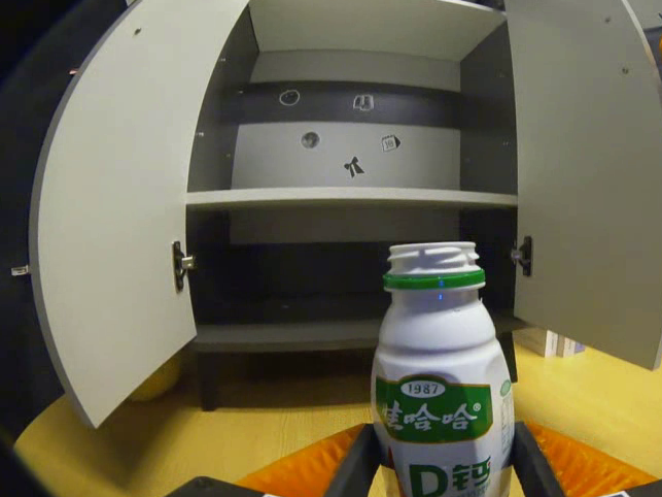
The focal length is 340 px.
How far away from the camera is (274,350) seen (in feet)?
1.359

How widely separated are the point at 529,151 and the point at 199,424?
66.0 cm

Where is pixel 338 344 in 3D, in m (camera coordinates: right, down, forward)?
(0.004, 0.141, 0.416)

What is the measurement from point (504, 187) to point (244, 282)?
553mm

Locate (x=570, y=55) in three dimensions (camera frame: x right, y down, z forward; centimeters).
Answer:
(27.9, -31.0, 28.0)

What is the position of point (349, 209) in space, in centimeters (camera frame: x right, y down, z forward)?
(3.6, -9.1, 68.4)

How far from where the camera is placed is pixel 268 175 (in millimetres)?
709

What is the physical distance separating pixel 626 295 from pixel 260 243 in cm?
64.0

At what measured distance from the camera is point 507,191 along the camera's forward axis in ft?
1.603

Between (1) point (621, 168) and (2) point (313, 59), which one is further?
(2) point (313, 59)

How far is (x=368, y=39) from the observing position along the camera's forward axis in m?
0.645

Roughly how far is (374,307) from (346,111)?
49.0cm

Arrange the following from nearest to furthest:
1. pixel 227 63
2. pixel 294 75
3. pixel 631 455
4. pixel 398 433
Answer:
pixel 398 433 → pixel 631 455 → pixel 227 63 → pixel 294 75

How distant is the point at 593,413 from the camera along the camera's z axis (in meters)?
0.289

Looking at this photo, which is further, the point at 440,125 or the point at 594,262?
the point at 440,125

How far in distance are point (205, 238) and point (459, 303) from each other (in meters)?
0.496

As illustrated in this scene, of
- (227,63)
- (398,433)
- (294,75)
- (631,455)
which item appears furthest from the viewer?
(294,75)

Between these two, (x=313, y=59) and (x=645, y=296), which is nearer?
(x=645, y=296)

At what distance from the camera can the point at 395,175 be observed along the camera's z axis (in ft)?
2.320

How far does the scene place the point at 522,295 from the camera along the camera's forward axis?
16.17 inches

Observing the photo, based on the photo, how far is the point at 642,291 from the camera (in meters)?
0.203

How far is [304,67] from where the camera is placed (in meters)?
0.698

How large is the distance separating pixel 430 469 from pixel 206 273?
503mm
